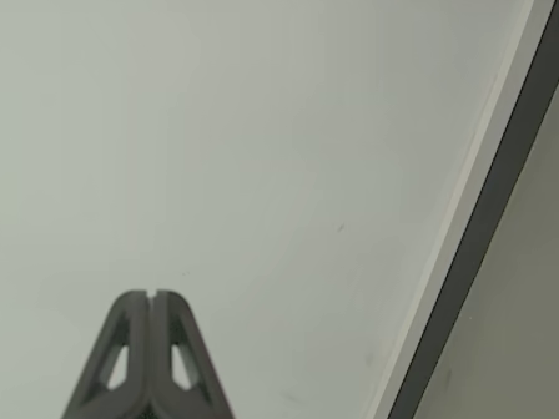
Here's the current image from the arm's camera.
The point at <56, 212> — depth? About 663 millimetres
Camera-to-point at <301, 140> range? About 698 millimetres
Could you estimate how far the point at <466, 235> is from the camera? About 793 millimetres
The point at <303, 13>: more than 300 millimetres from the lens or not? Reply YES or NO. YES
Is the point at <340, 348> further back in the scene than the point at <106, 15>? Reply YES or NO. YES
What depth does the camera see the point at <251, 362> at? About 824 millimetres
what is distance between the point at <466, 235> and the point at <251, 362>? About 314 millimetres
